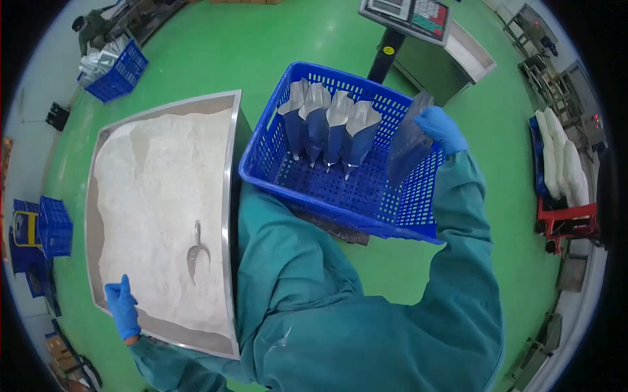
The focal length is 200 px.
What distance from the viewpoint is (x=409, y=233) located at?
46.8 cm

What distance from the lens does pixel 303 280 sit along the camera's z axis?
446 mm

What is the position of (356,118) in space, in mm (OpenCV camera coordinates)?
(186, -301, 678)

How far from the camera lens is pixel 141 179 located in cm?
63.2

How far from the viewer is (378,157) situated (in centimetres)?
86.9

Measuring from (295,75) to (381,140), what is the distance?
480 mm

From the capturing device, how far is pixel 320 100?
0.675 m

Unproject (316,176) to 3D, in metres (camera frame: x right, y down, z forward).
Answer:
(0.044, -0.100, 0.864)

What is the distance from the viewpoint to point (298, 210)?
829 millimetres

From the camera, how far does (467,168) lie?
27.7 cm

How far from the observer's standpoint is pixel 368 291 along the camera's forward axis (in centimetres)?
109.5

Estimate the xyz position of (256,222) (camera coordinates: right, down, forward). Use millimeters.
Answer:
(-119, 53, 467)

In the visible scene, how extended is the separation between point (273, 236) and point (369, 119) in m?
0.549

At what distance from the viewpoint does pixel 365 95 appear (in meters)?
0.598

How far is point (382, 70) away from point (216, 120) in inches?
23.56
